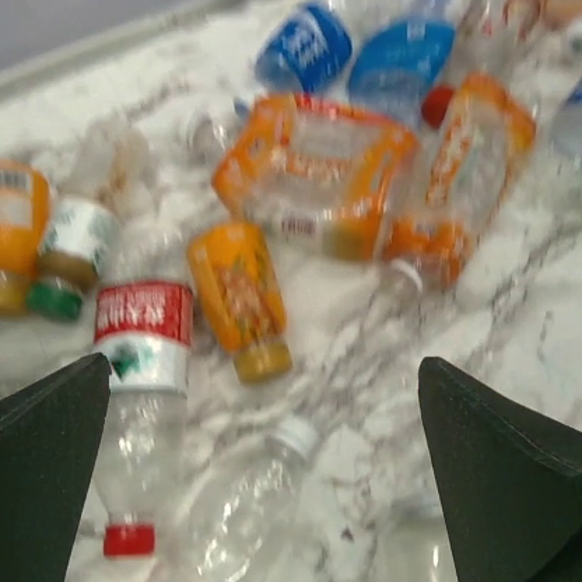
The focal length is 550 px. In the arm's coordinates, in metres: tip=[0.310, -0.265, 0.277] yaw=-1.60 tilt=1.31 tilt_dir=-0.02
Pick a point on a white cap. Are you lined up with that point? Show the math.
White cap: at (293, 433)
Going straight down, the gripper lands at: (290, 484)
Offset right in the image ≈ 0.002 m
Offset up in the image ≈ 0.029 m
Image right, in the arm's axes = (cos(yaw), sin(yaw)) = (cos(-1.60), sin(-1.60)) = (-0.029, -1.000)
Image up, in the arm's axes = (-sin(yaw), cos(yaw)) = (1.000, -0.029)
Move = offset right × image right + offset up × image up = 0.002 × (-0.029, -1.000) + 0.029 × (1.000, -0.029) = (0.029, -0.003) m
Goal = tip + move = (0.310, -0.265) + (0.029, -0.003) = (0.339, -0.268) m
Distance to move = √(0.029² + (-0.003)²) = 0.029 m
Lined up (within 0.02 m)? 0.029 ≥ 0.02, so no
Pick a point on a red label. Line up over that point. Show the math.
Red label: at (153, 307)
Going straight down, the gripper lands at: (290, 484)
Offset right in the image ≈ -0.095 m
Offset up in the image ≈ 0.113 m
Image right, in the arm's axes = (cos(yaw), sin(yaw)) = (cos(-1.60), sin(-1.60)) = (-0.029, -1.000)
Image up, in the arm's axes = (-sin(yaw), cos(yaw)) = (1.000, -0.029)
Move = offset right × image right + offset up × image up = -0.095 × (-0.029, -1.000) + 0.113 × (1.000, -0.029) = (0.116, 0.092) m
Goal = tip + move = (0.310, -0.265) + (0.116, 0.092) = (0.426, -0.173) m
Distance to move = √(0.116² + 0.092²) = 0.148 m
Already lined up (within 0.02 m)? 0.148 ≥ 0.02, so no
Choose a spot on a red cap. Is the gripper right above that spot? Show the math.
Red cap: at (125, 539)
Going straight down, the gripper lands at: (290, 484)
Offset right in the image ≈ -0.101 m
Offset up in the image ≈ -0.037 m
Image right, in the arm's axes = (cos(yaw), sin(yaw)) = (cos(-1.60), sin(-1.60)) = (-0.029, -1.000)
Image up, in the arm's axes = (-sin(yaw), cos(yaw)) = (1.000, -0.029)
Move = offset right × image right + offset up × image up = -0.101 × (-0.029, -1.000) + (-0.037) × (1.000, -0.029) = (-0.034, 0.102) m
Goal = tip + move = (0.310, -0.265) + (-0.034, 0.102) = (0.276, -0.163) m
Distance to move = √((-0.034)² + 0.102²) = 0.108 m
Lined up (within 0.02 m)? 0.108 ≥ 0.02, so no
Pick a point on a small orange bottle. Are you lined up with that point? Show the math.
Small orange bottle: at (7, 199)
Going straight down, the gripper lands at: (290, 484)
Offset right in the image ≈ -0.217 m
Offset up in the image ≈ 0.204 m
Image right, in the arm's axes = (cos(yaw), sin(yaw)) = (cos(-1.60), sin(-1.60)) = (-0.029, -1.000)
Image up, in the arm's axes = (-sin(yaw), cos(yaw)) = (1.000, -0.029)
Move = offset right × image right + offset up × image up = -0.217 × (-0.029, -1.000) + 0.204 × (1.000, -0.029) = (0.210, 0.211) m
Goal = tip + move = (0.310, -0.265) + (0.210, 0.211) = (0.520, -0.054) m
Distance to move = √(0.210² + 0.211²) = 0.298 m
Lined up (within 0.02 m)? 0.298 ≥ 0.02, so no
